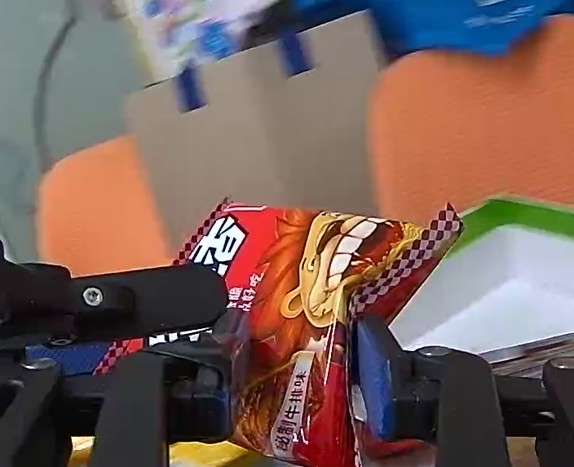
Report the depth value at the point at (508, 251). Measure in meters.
approx. 0.425 meters
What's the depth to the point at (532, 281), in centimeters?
approx. 41.3 centimeters
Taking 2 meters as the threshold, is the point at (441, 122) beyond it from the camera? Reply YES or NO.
NO
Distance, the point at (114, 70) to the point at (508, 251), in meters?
approx. 1.034 meters
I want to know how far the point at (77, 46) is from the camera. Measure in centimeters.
approx. 123.8 centimeters
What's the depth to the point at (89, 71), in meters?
approx. 1.256 meters
